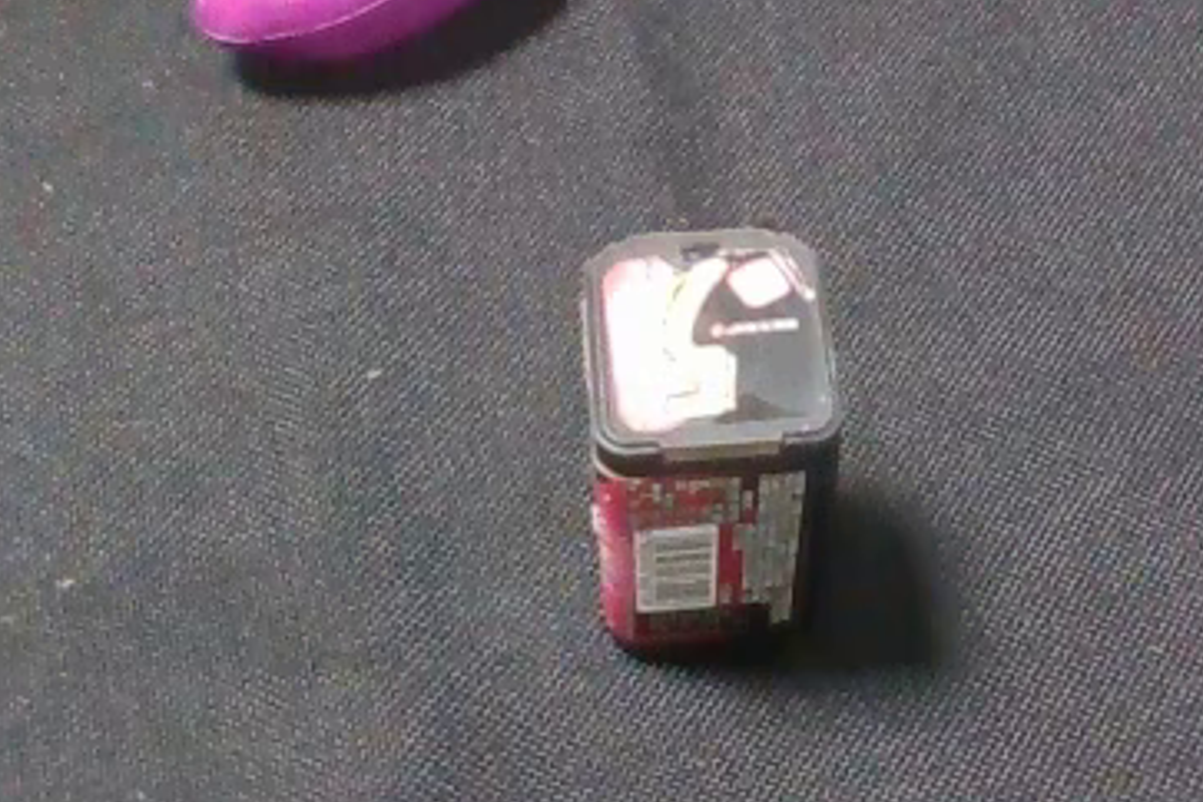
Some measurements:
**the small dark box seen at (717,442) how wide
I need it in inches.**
About 1.6 inches across.

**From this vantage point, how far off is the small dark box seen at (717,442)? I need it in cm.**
33.3 centimetres, roughly.

